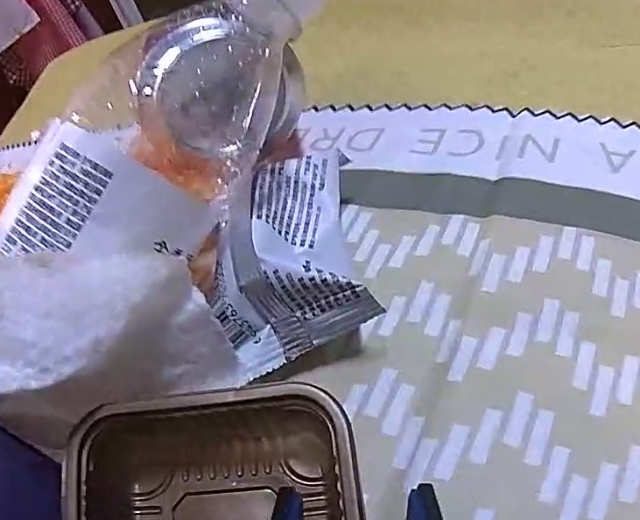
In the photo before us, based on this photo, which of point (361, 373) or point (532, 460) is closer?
point (532, 460)

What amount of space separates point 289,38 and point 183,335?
0.108m

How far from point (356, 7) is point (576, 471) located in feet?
1.006

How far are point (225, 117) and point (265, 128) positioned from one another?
0.017 m

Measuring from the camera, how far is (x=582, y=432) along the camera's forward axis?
4.95 inches

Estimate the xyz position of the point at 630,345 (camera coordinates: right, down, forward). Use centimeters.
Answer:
(9.1, 2.1, 13.8)

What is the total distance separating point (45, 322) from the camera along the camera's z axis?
0.109m

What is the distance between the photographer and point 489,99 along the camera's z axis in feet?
0.785

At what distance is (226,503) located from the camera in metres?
0.120

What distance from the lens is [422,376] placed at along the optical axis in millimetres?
152

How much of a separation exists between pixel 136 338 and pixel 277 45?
0.357 ft

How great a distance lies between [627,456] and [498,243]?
84 millimetres

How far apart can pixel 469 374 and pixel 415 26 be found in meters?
0.231

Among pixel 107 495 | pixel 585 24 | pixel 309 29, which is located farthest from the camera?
pixel 309 29

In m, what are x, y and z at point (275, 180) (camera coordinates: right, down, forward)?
(-0.015, -0.027, 0.178)

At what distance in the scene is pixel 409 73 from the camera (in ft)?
0.895

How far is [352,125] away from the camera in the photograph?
9.98 inches

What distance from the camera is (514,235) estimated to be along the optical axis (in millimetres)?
179

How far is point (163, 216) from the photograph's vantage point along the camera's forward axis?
0.142m

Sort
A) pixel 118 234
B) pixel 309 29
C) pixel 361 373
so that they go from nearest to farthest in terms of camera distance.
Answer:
1. pixel 118 234
2. pixel 361 373
3. pixel 309 29

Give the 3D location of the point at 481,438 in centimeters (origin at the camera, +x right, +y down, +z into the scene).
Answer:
(4.3, 4.6, 13.4)

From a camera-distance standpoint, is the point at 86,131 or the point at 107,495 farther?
the point at 86,131

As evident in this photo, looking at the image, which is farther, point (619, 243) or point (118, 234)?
point (619, 243)
